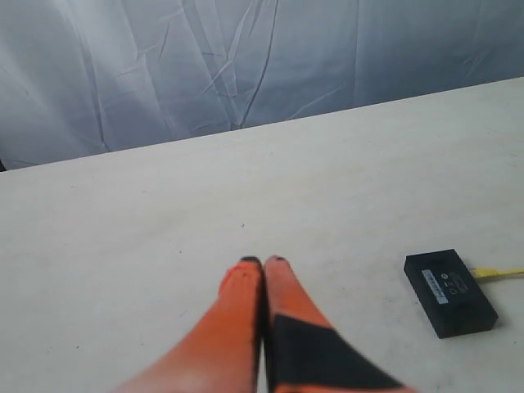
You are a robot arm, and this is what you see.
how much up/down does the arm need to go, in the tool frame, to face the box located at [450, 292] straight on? Down: 0.170 m.
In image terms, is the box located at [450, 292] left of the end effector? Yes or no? No.
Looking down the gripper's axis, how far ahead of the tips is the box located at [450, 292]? 0.229 m.
